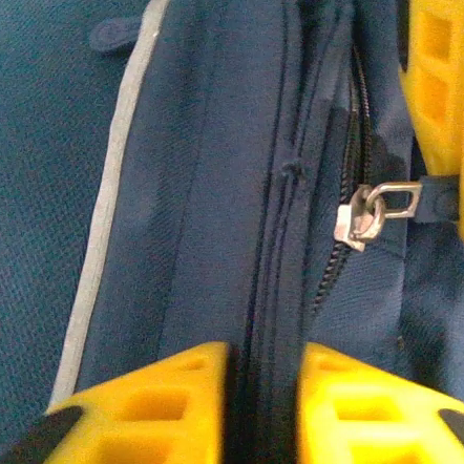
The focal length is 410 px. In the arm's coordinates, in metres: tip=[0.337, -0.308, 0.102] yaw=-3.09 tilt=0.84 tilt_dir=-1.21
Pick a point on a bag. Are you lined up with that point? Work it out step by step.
Bag: pixel (261, 106)
Where the gripper would land if lowered vertically: (260, 366)
Offset right in the picture ≈ 0.003 m
Offset up in the picture ≈ 0.061 m
Picture right, in the arm's axes = (cos(yaw), sin(yaw)) = (cos(-3.09), sin(-3.09)) = (-0.999, -0.052)
Picture up, in the arm's axes = (-sin(yaw), cos(yaw)) = (0.052, -0.999)
Move = offset right * picture right + offset up * picture up = 0.003 * (-0.999, -0.052) + 0.061 * (0.052, -0.999) = (0.000, -0.061) m
New position = tip + move = (0.337, -0.308) + (0.000, -0.061) = (0.337, -0.369) m
Length of the move = sqrt(0.000^2 + (-0.061)^2) = 0.061 m
Lined up (within 0.02 m)? 0.061 >= 0.02, so no
